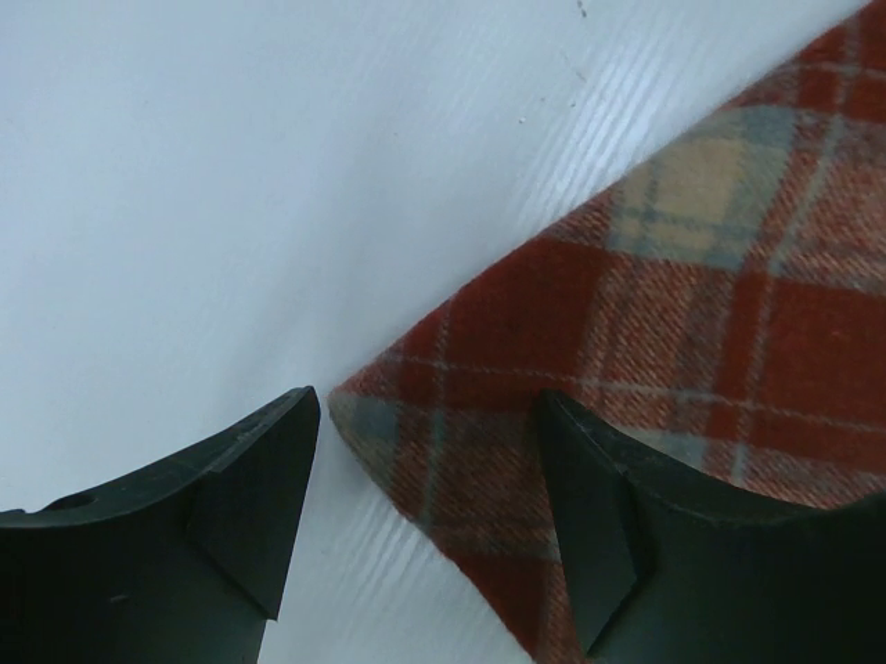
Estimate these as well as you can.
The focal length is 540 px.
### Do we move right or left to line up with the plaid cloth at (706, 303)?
Right.

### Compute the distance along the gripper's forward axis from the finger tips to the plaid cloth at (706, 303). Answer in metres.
0.011 m.

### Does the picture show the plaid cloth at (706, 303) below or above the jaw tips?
Above.

